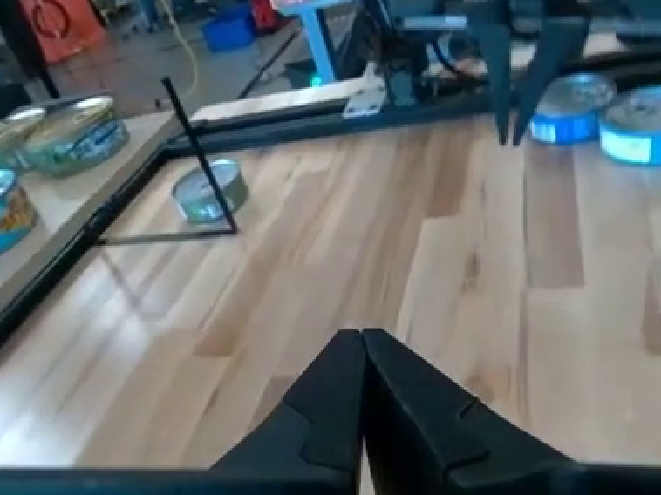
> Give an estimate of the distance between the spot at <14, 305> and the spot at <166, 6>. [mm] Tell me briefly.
Roughly 5028 mm.
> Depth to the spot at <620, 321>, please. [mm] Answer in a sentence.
I'd estimate 373 mm.
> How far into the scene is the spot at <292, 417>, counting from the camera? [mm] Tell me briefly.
Roughly 69 mm from the viewpoint.
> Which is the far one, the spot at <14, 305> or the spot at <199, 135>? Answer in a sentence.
I'd go with the spot at <199, 135>.
